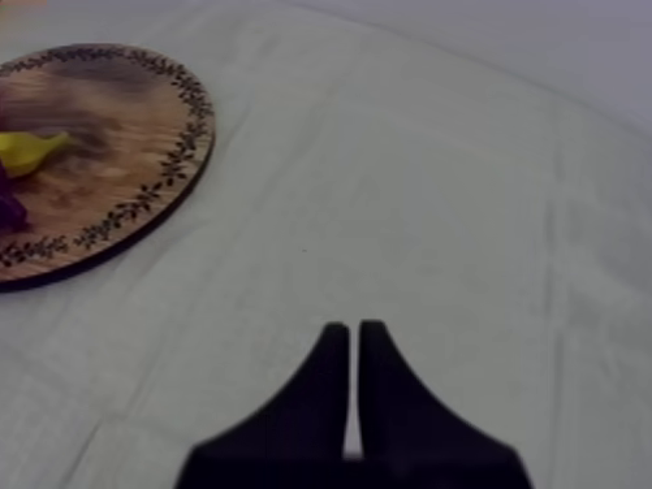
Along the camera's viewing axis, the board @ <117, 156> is 0.380 m out.
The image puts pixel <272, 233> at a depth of 0.355 m.
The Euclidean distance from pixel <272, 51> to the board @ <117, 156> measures 0.228 m.
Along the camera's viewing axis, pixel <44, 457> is 0.225 m out.
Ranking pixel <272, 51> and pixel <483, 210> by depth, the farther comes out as pixel <272, 51>.
